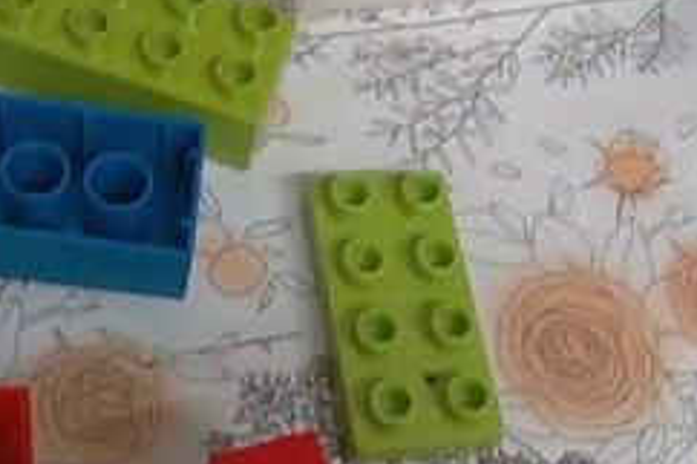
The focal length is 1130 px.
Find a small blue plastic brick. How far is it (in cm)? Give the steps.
Position in the image: (61, 191)
Opposite edges: (59, 280), (80, 106)
Span in the image = √((80 − 59)² + (280 − 106)²) = 175 px
Physical span ≈ 3.5 cm
Distance = focal length × physical span / span in the image = 1130 × 3.5 / 175 = 22.6 cm
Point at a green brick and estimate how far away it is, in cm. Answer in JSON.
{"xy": [82, 21], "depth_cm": 23.6}
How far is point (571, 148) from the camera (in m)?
0.277
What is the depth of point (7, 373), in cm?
22.0
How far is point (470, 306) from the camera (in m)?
0.237
